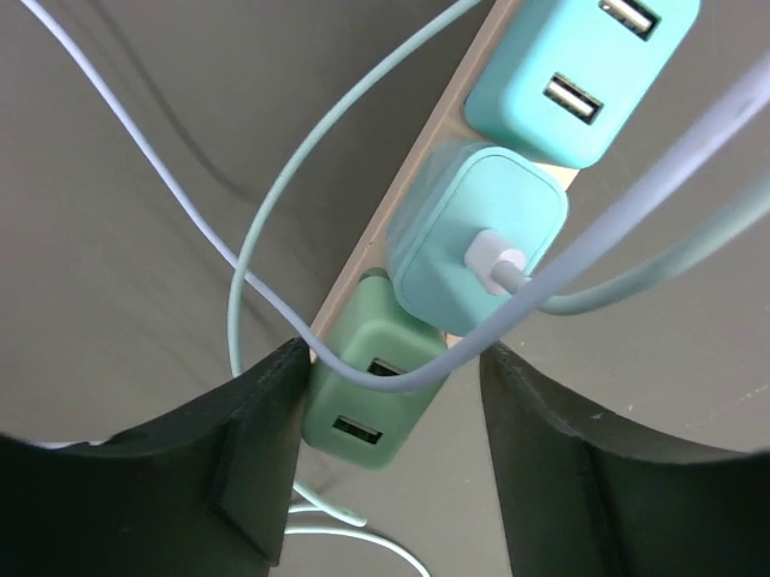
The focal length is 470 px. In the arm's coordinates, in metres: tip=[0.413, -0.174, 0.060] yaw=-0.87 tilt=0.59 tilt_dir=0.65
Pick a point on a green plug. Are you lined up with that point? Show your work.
Green plug: at (383, 410)
Spot straight below the gripper: (394, 349)
Gap right in the picture: about -0.003 m
Gap up in the picture: about -0.001 m
Picture right, in the arm's axes = (cos(yaw), sin(yaw)) = (cos(-0.87), sin(-0.87)) = (0.645, -0.764)
Picture up, in the arm's axes = (-sin(yaw), cos(yaw)) = (0.764, 0.645)
Move = gap right * picture right + gap up * picture up = -0.003 * (0.645, -0.764) + (-0.001) * (0.764, 0.645) = (-0.003, 0.002) m
Target = tip + move = (0.413, -0.174) + (-0.003, 0.002) = (0.410, -0.172) m
Length of the move = sqrt((-0.003)^2 + 0.002^2) = 0.004 m
Lined up (within 0.02 m)? 0.004 < 0.02, so yes
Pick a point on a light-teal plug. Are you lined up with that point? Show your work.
Light-teal plug: at (481, 235)
Spot straight below the gripper: (394, 349)
Gap right in the picture: about 0.017 m
Gap up in the picture: about 0.043 m
Picture right, in the arm's axes = (cos(yaw), sin(yaw)) = (cos(-0.87), sin(-0.87)) = (0.645, -0.764)
Picture up, in the arm's axes = (-sin(yaw), cos(yaw)) = (0.764, 0.645)
Move = gap right * picture right + gap up * picture up = 0.017 * (0.645, -0.764) + 0.043 * (0.764, 0.645) = (0.044, 0.015) m
Target = tip + move = (0.413, -0.174) + (0.044, 0.015) = (0.457, -0.159) m
Length of the move = sqrt(0.044^2 + 0.015^2) = 0.046 m
Lined up (within 0.02 m)? 0.046 >= 0.02, so no
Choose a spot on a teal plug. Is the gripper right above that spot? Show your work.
Teal plug: at (578, 72)
Spot straight below the gripper: (394, 349)
Gap right in the picture: about 0.034 m
Gap up in the picture: about 0.075 m
Picture right, in the arm's axes = (cos(yaw), sin(yaw)) = (cos(-0.87), sin(-0.87)) = (0.645, -0.764)
Picture up, in the arm's axes = (-sin(yaw), cos(yaw)) = (0.764, 0.645)
Move = gap right * picture right + gap up * picture up = 0.034 * (0.645, -0.764) + 0.075 * (0.764, 0.645) = (0.079, 0.022) m
Target = tip + move = (0.413, -0.174) + (0.079, 0.022) = (0.492, -0.152) m
Length of the move = sqrt(0.079^2 + 0.022^2) = 0.082 m
Lined up (within 0.02 m)? 0.082 >= 0.02, so no
